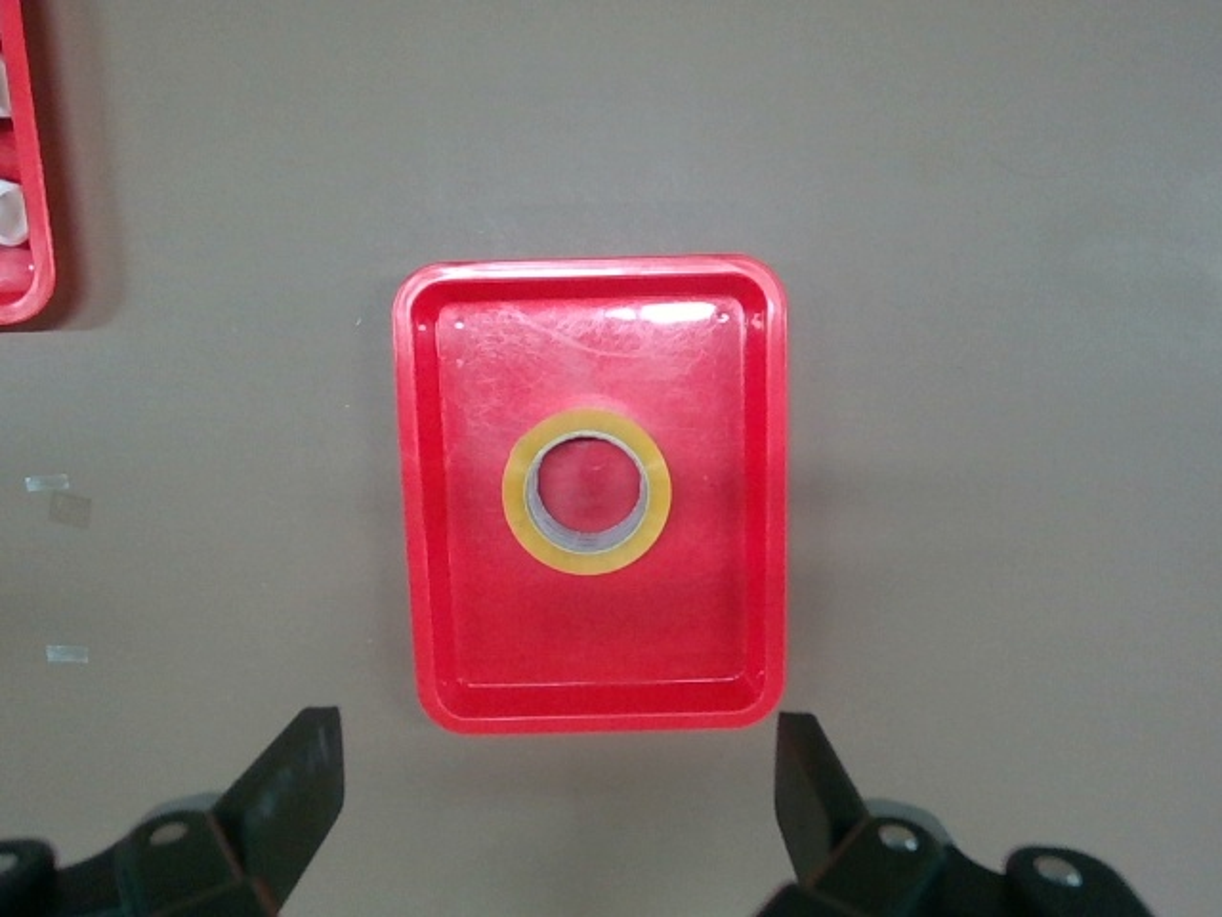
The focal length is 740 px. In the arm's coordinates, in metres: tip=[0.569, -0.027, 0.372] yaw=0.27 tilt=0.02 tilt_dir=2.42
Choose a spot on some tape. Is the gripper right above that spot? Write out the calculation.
Tape: at (575, 553)
Going straight down, the gripper lands at: (600, 491)
Error right in the image: about -0.017 m
Error up in the image: about -0.034 m
Image right, in the arm's axes = (cos(yaw), sin(yaw)) = (cos(0.27), sin(0.27)) = (0.964, 0.267)
Image up, in the arm's axes = (-sin(yaw), cos(yaw)) = (-0.267, 0.964)
Move = error right * image right + error up * image up = -0.017 * (0.964, 0.267) + (-0.034) * (-0.267, 0.964) = (-0.007, -0.037) m
New position = tip + move = (0.569, -0.027) + (-0.007, -0.037) = (0.562, -0.064) m
Length of the move = sqrt((-0.007)^2 + (-0.037)^2) = 0.038 m
Lined up (within 0.02 m)? 0.038 >= 0.02, so no
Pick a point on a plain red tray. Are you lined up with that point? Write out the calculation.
Plain red tray: at (669, 344)
Going straight down, the gripper lands at: (600, 491)
Error right in the image: about 0.050 m
Error up in the image: about 0.105 m
Image right, in the arm's axes = (cos(yaw), sin(yaw)) = (cos(0.27), sin(0.27)) = (0.964, 0.267)
Image up, in the arm's axes = (-sin(yaw), cos(yaw)) = (-0.267, 0.964)
Move = error right * image right + error up * image up = 0.050 * (0.964, 0.267) + 0.105 * (-0.267, 0.964) = (0.020, 0.115) m
New position = tip + move = (0.569, -0.027) + (0.020, 0.115) = (0.589, 0.088) m
Length of the move = sqrt(0.020^2 + 0.115^2) = 0.117 m
Lined up (within 0.02 m)? 0.117 >= 0.02, so no
